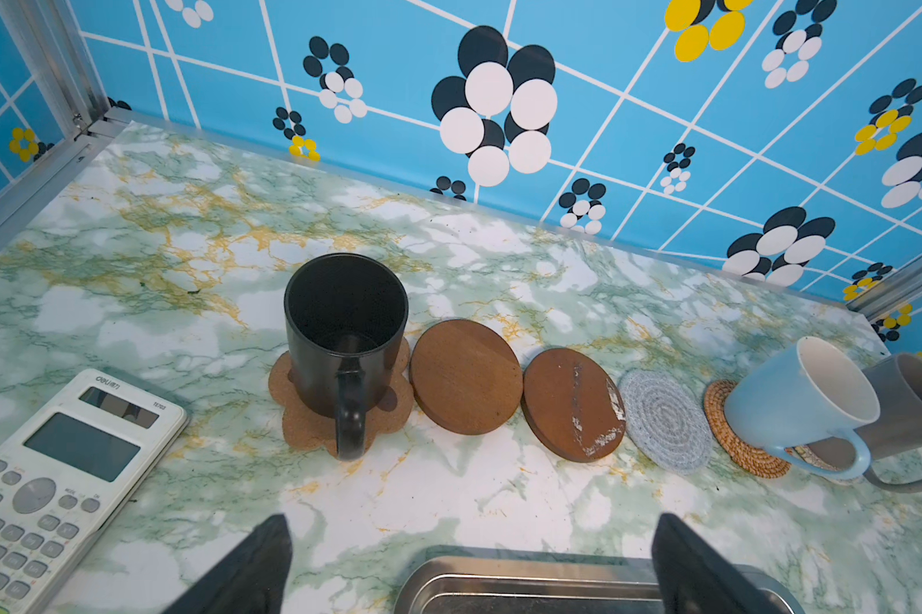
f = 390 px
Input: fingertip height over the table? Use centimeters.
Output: The drop is 22.0 centimetres.
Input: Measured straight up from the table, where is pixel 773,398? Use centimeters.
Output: It's 6.9 centimetres up.
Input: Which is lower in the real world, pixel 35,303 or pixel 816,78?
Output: Pixel 35,303 is lower.
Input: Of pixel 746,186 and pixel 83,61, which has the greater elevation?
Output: It's pixel 746,186.
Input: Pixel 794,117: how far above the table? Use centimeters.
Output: Its height is 20.0 centimetres.
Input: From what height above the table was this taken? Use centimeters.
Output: The camera is at 32.1 centimetres.
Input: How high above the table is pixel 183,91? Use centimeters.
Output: It's 2.2 centimetres up.
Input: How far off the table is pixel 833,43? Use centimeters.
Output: It's 27.1 centimetres up.
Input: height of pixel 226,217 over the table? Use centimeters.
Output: Its height is 0.0 centimetres.
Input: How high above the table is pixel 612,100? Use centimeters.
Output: Its height is 15.3 centimetres.
